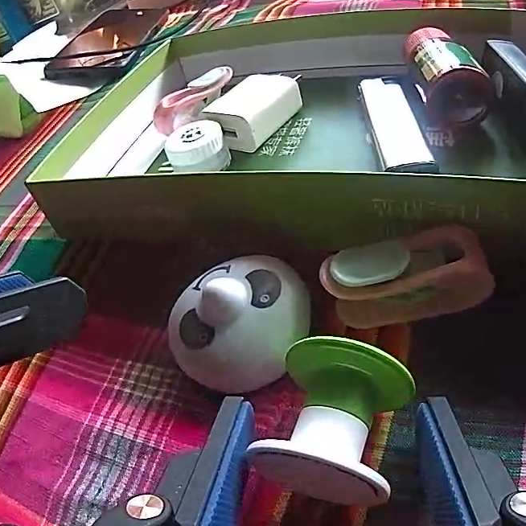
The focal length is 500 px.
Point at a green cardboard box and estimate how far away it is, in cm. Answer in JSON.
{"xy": [302, 211], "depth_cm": 15.8}
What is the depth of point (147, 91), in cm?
25.7
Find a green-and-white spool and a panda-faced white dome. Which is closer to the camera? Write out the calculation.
Green-and-white spool: at (334, 424), depth ≈ 10.7 cm
Panda-faced white dome: at (241, 323), depth ≈ 13.9 cm
Depths: 10.7 < 13.9
Answer: green-and-white spool
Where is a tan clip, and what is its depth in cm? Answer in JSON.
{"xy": [408, 283], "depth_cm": 13.5}
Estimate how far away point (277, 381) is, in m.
0.145
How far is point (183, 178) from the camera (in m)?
0.159
